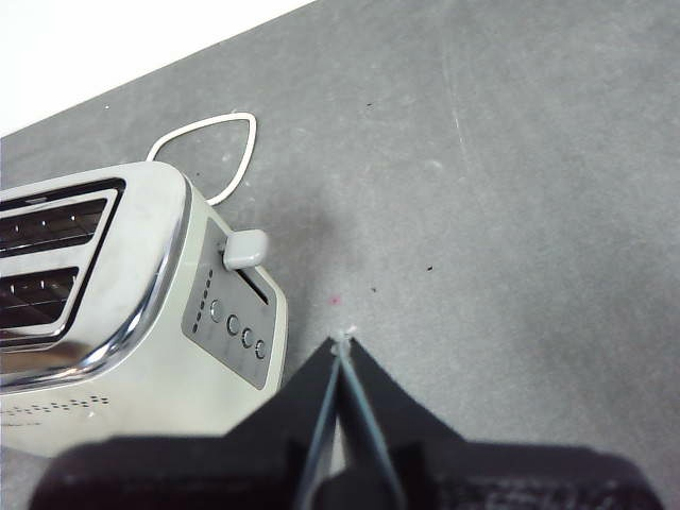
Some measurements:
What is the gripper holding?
Nothing
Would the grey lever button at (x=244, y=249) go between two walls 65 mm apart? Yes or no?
yes
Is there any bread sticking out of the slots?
No, they look empty
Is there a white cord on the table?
Yes, behind the appliance
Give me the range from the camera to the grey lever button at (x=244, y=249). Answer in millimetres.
~314 mm
